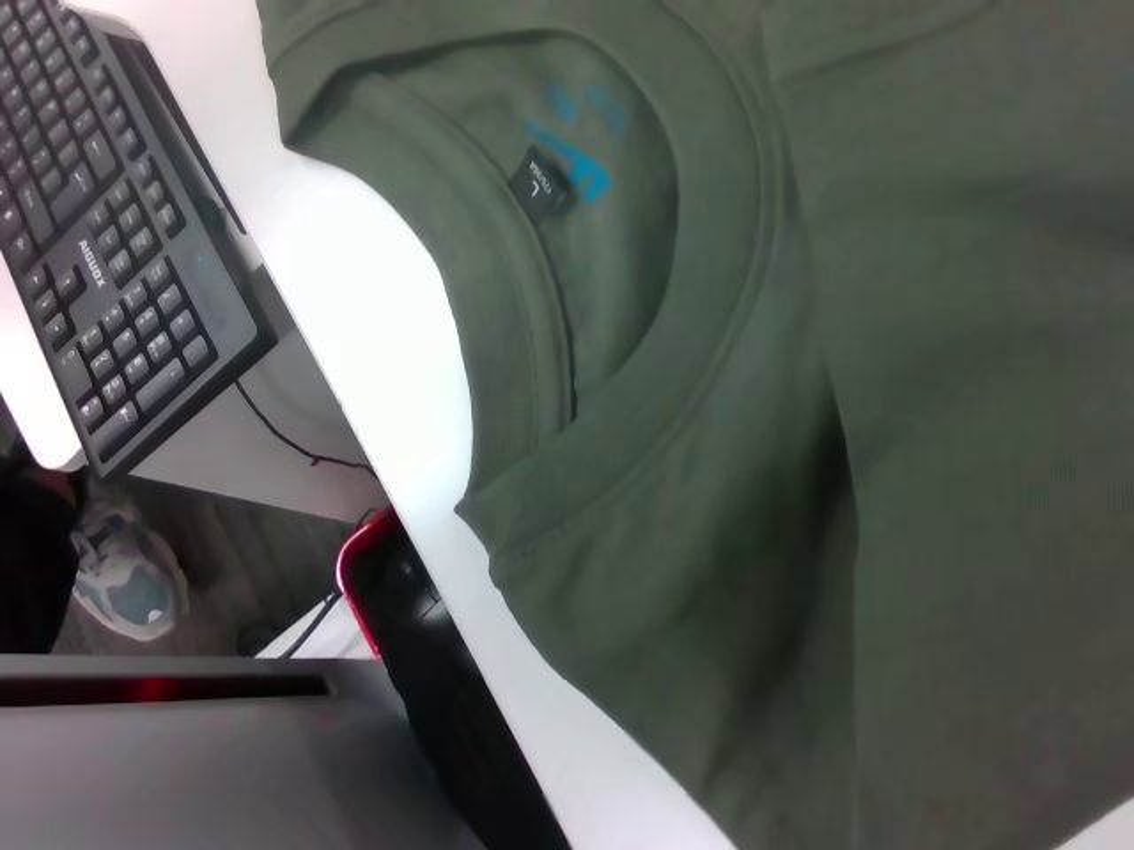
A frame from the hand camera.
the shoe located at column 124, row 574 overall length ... 5.6 inches.
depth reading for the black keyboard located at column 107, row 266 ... 23.3 inches.
